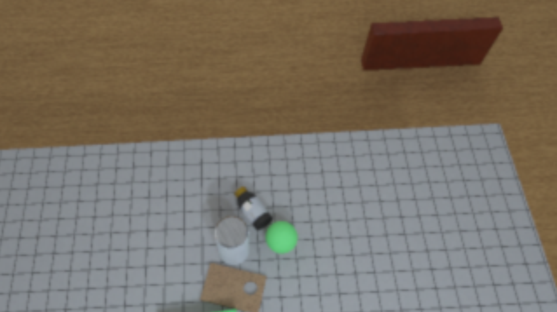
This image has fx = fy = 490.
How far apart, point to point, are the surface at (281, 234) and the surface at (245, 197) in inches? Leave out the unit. 4.8
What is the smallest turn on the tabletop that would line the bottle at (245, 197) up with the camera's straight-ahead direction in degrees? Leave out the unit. 41
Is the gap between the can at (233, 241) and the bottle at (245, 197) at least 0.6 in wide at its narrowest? Yes.
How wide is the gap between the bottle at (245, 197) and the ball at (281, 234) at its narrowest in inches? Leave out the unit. 0.6
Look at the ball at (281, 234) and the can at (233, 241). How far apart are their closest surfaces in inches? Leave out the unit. 1.5
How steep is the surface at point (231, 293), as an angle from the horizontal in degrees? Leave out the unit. 1
